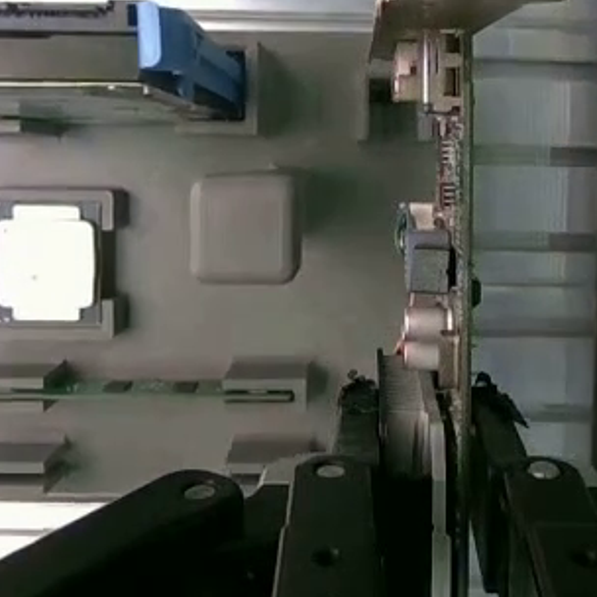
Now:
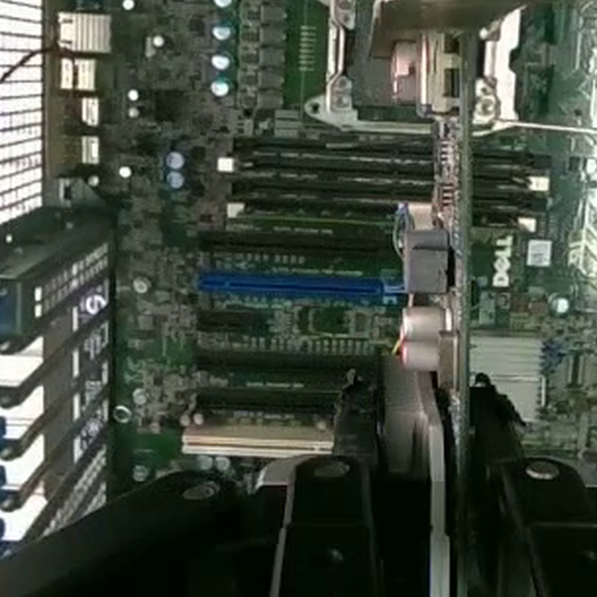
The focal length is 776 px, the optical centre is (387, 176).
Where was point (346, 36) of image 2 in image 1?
out of view
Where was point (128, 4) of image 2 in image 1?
out of view
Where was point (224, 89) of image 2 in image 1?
out of view
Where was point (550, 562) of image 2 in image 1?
on the gripper
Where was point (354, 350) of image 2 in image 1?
out of view
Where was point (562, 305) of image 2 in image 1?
out of view
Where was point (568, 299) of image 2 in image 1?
out of view
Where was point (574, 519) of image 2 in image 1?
on the gripper
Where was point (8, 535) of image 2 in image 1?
out of view
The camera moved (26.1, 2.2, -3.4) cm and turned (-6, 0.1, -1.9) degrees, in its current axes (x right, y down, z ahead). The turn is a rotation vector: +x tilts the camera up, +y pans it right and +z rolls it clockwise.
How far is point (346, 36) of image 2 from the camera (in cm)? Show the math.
Same point in image 1: out of view, so can't triangulate
Depth by eye ≈ 36.9 cm
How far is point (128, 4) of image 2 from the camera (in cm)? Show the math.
Same point in image 1: out of view, so can't triangulate
Depth by eye ≈ 35.5 cm
